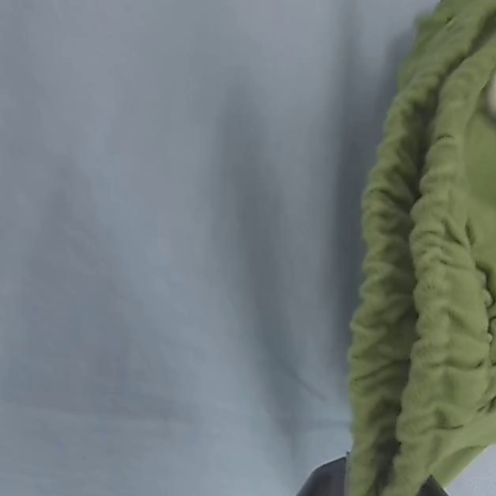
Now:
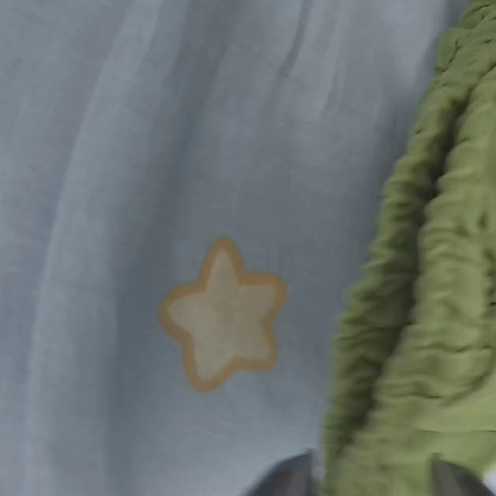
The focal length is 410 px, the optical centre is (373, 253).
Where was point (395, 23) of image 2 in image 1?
[115, 229]
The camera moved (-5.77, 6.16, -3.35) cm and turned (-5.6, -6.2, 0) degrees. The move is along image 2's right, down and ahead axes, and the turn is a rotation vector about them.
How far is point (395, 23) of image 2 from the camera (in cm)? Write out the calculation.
In image 1: (115, 229)
Lens distortion: too large to triangulate
Depth ≈ 12.5 cm
